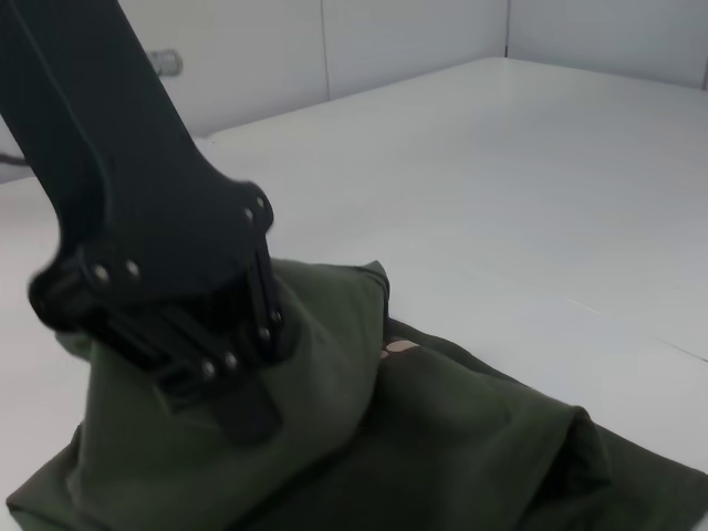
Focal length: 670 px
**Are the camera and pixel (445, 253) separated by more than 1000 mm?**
no

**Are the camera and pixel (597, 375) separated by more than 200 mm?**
yes

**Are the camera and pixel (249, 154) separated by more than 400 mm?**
yes

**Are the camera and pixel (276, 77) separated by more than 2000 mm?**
no

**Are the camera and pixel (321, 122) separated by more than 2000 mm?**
no

